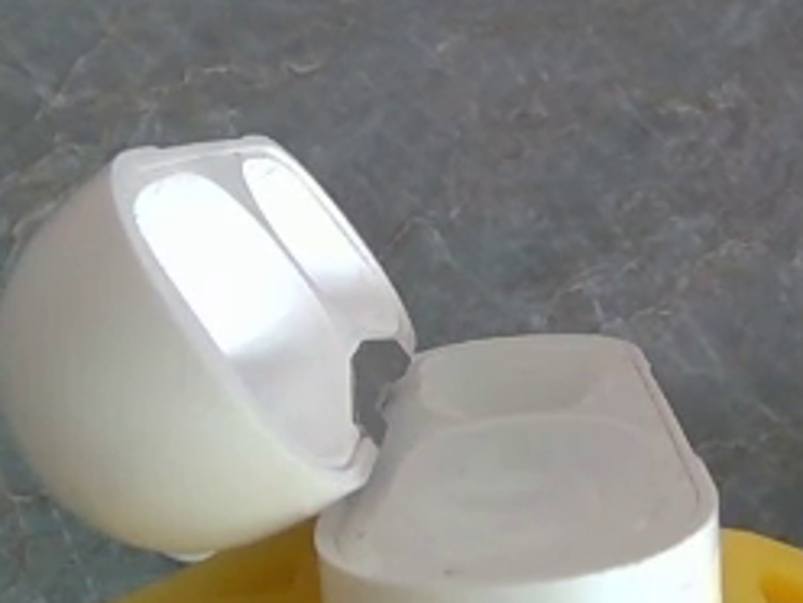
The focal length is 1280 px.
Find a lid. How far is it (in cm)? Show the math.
Pixel: (186, 442)
Edges: (82, 189), (309, 513)
Span in the image = sqrt((309 - 82)**2 + (513 - 189)**2) = 396 px
Actual span ~ 2.1 cm
Distance from the camera = focal length * actual span / span in the image = 1280 * 2.1 / 396 = 6.8 cm
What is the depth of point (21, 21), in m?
0.37
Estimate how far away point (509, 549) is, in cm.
6.2
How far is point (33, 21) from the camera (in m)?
0.37
